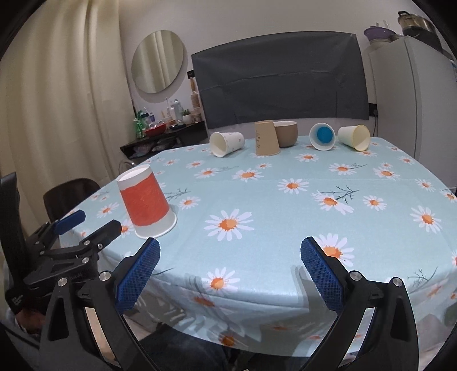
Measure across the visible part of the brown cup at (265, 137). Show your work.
Physical size ≈ 5.7 cm
Edge pixels: (255, 138), (277, 137)
Apparent size = sqrt((277 - 255)^2 + (138 - 137)^2) = 22 px
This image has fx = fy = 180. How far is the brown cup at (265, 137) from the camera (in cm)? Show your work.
Distance = focal length * physical size / apparent size = 180 * 5.7 / 22 = 46.6 cm
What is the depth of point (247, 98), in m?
1.049
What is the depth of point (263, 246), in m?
0.180
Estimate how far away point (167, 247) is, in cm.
20.5
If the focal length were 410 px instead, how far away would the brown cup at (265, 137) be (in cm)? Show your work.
Distance = focal length * physical size / apparent size = 410 * 5.7 / 22 = 106.2 cm
